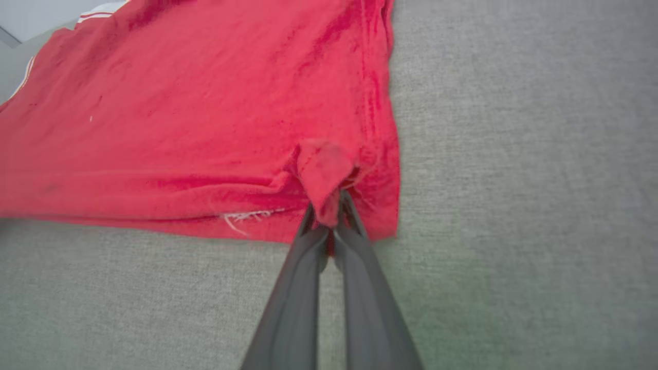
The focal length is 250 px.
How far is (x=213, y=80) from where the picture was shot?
0.600 feet

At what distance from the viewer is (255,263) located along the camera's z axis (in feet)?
0.410

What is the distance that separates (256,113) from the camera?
0.159 metres

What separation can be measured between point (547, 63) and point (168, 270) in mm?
239

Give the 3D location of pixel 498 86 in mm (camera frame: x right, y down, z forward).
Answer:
(94, -52, 135)

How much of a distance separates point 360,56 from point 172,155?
13.6 centimetres

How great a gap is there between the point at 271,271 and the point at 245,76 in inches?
5.27

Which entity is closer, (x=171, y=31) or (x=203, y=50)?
(x=203, y=50)

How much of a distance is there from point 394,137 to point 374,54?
0.200 feet

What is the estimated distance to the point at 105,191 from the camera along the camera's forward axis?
157 mm

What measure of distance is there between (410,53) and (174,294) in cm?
19.4

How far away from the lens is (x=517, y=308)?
97mm

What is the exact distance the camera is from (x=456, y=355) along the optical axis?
0.315 ft

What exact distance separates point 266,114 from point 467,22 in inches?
5.67

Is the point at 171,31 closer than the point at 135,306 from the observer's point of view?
No

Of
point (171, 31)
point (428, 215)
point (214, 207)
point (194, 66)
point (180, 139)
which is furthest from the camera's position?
point (171, 31)

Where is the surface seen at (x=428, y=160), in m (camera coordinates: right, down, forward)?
(0.051, -0.011, 0.126)

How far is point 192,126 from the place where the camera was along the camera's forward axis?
16.6 cm

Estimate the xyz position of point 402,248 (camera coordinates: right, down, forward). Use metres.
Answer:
(0.034, 0.030, 0.113)

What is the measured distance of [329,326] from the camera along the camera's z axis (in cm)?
10.9

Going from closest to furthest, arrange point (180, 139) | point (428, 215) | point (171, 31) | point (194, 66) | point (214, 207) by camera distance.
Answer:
point (428, 215), point (214, 207), point (180, 139), point (194, 66), point (171, 31)

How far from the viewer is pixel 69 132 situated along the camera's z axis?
0.640 feet

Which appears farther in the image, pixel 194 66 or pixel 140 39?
pixel 140 39
